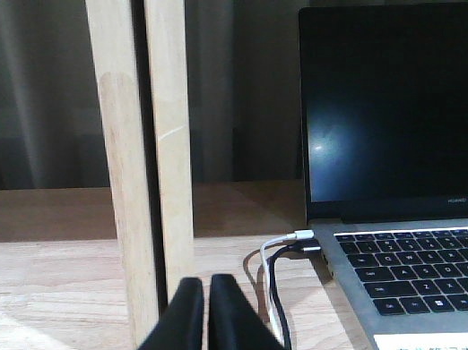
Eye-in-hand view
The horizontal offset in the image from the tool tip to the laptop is 201 millimetres to the right.
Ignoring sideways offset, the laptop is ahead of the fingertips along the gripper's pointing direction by 353 millimetres.
